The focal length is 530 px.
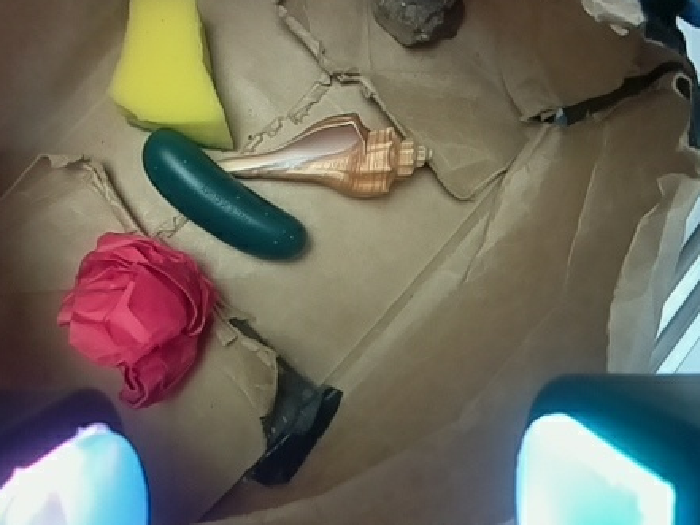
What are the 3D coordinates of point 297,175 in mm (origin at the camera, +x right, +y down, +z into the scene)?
(-21, -36, 214)

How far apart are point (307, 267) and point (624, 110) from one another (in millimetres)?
132

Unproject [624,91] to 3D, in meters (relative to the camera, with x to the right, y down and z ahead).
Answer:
(0.091, -0.057, 0.173)

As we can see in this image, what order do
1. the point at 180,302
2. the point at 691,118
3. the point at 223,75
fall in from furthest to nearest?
the point at 223,75 → the point at 180,302 → the point at 691,118

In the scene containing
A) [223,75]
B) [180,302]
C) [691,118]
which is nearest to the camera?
[691,118]

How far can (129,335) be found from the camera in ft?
0.55

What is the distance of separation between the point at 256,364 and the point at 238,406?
26mm

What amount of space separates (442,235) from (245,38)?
0.12 metres

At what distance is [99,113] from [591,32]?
0.632ft

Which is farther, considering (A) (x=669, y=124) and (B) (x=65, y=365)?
(B) (x=65, y=365)

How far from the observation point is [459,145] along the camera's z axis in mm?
231

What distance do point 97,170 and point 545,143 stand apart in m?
0.19

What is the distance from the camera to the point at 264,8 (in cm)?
22.3

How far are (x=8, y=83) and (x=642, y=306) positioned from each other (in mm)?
231

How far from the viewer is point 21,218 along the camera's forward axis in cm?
20.5

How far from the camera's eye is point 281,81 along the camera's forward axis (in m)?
0.22

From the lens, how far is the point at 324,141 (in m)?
0.21

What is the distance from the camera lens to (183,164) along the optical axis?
19.6 centimetres

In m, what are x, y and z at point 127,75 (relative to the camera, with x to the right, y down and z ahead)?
(-0.084, -0.071, 0.188)

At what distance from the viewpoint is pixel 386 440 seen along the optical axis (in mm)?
218

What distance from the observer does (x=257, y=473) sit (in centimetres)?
21.9

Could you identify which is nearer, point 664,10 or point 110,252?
point 664,10

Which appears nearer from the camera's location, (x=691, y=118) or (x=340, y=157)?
(x=691, y=118)
